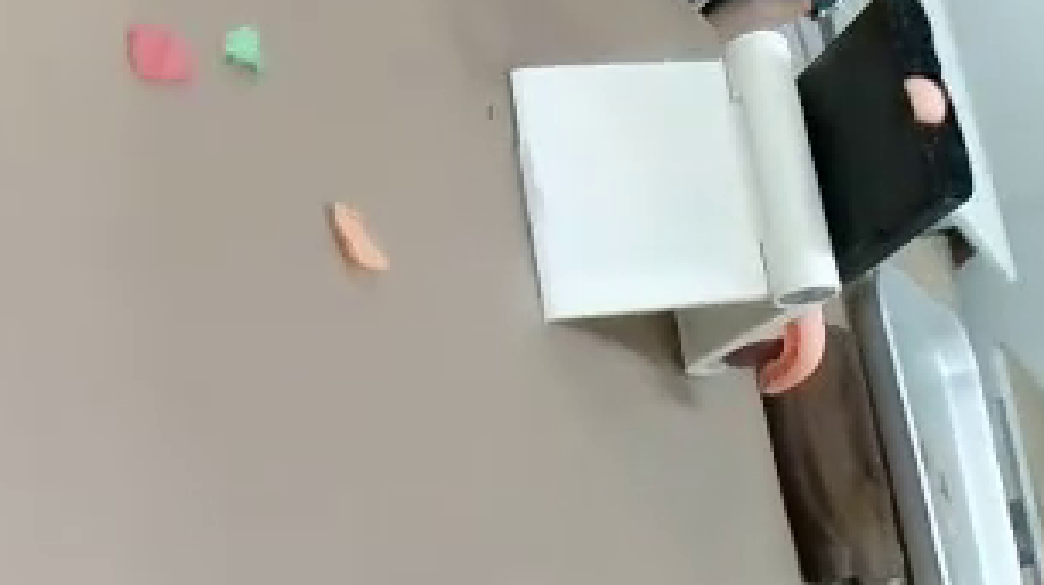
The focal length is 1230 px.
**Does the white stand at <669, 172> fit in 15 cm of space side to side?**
yes

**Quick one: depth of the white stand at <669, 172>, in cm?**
around 46.4 cm

